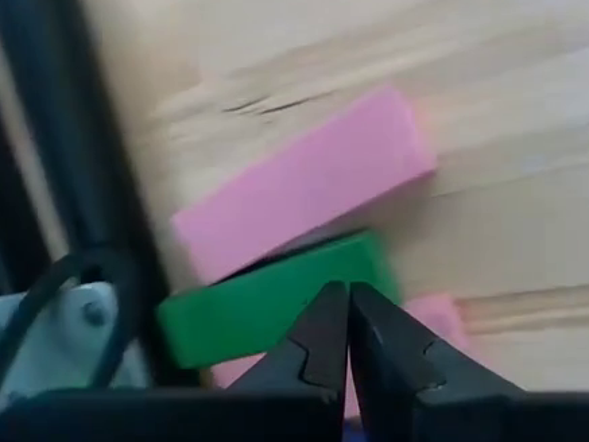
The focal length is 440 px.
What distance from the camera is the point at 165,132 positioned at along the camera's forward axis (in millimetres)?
152

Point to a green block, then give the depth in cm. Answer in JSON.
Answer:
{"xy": [267, 311], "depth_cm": 13.2}

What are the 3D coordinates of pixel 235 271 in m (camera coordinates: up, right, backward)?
(-0.016, -0.018, -0.137)

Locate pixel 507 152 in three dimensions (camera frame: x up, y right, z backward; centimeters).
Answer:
(1.8, 5.5, -11.1)

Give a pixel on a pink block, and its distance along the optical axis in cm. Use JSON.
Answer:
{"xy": [307, 183], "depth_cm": 12.2}

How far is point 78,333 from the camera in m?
0.15

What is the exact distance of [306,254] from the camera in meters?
0.12

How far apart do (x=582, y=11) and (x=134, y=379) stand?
16.7 centimetres

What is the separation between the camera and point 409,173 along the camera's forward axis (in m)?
0.11

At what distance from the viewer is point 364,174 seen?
116 mm

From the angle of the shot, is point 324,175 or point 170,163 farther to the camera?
point 170,163

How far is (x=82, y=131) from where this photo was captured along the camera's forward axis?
0.476 ft

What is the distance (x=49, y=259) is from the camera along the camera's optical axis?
177 mm

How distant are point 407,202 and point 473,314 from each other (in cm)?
3.8

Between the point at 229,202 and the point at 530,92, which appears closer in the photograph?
the point at 530,92

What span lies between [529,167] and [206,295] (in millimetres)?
100

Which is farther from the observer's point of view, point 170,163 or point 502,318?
point 170,163

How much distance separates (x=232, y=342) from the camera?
0.14 metres

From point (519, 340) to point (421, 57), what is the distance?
0.08 meters
